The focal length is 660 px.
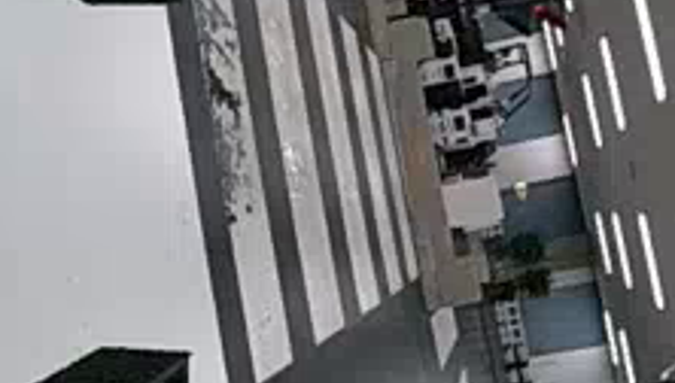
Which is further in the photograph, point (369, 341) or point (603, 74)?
point (603, 74)

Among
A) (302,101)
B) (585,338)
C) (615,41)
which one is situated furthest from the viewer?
(585,338)

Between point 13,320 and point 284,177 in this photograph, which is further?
point 284,177

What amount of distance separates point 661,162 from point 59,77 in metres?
7.122

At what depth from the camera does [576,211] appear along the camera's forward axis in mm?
13800

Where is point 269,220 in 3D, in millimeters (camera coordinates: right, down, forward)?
(-290, 126, 2995)

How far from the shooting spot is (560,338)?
14.298 m

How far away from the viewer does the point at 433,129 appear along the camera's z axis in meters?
9.208

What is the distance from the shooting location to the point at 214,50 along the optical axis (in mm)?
2776

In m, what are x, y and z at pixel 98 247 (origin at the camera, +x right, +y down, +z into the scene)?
(-0.182, 0.043, 0.542)

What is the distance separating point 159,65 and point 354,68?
188.01 inches

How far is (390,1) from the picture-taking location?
708.3cm

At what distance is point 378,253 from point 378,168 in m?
0.928

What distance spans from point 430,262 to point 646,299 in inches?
155.39

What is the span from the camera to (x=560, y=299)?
1424.7cm

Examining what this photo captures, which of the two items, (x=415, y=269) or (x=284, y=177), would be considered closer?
(x=284, y=177)

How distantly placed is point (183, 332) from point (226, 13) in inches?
99.75

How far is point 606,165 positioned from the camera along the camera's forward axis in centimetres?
988.1

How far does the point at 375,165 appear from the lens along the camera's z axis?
17.857 feet

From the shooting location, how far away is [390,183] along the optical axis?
602.1 centimetres

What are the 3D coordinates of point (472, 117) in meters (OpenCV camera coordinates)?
(2.072, -1.138, 9.876)

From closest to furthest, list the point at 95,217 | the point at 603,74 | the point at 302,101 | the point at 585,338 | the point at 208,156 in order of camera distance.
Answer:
the point at 95,217
the point at 208,156
the point at 302,101
the point at 603,74
the point at 585,338

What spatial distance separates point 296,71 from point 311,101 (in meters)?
0.235
